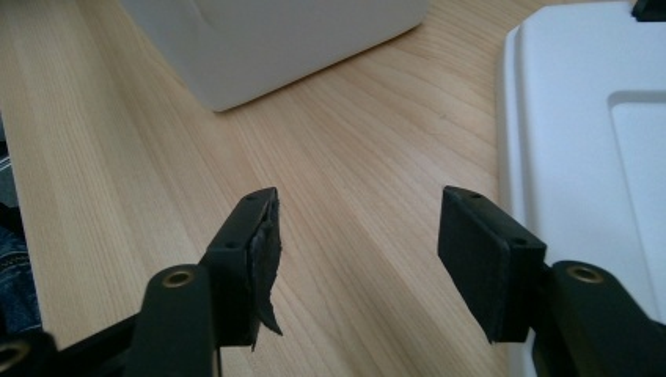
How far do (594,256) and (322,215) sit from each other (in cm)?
11.3

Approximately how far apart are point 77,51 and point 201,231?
0.702 ft

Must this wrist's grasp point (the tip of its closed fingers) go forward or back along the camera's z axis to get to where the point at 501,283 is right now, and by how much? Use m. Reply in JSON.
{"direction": "back", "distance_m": 0.041}

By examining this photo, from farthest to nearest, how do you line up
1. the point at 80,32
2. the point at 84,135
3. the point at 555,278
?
the point at 80,32 > the point at 84,135 > the point at 555,278

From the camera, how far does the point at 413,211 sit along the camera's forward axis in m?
0.169

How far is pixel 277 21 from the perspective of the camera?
175 mm

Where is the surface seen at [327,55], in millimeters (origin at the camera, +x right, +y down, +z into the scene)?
(-3, -82, 208)

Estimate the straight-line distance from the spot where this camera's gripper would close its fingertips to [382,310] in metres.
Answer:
0.060

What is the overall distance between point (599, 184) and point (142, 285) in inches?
8.37

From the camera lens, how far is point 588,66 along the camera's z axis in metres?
0.159

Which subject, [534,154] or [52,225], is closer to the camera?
[534,154]

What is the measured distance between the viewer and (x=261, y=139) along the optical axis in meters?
0.204

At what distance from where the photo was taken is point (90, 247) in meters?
0.188

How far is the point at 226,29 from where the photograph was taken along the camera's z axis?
16.7 centimetres

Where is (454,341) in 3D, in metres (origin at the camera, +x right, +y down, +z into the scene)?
(0.051, 0.063, 0.140)

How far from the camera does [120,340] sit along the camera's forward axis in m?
0.064

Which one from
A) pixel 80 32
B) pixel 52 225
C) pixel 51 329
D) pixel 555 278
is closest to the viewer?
pixel 555 278

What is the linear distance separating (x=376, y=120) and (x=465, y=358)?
127 mm

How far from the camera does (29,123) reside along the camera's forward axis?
0.800ft

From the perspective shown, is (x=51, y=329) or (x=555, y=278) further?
(x=51, y=329)

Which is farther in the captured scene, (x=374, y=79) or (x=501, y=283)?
(x=374, y=79)

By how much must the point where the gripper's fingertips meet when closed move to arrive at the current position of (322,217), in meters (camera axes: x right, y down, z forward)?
(-0.014, 0.006, 0.062)

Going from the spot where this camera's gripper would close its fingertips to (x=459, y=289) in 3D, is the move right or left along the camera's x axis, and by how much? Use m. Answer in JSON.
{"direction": "right", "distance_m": 0.025}

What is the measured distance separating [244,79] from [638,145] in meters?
0.198

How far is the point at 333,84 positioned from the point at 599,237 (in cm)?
15.8

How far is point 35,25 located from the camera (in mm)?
302

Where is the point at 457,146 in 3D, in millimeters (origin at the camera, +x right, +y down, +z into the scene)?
(67, -23, 181)
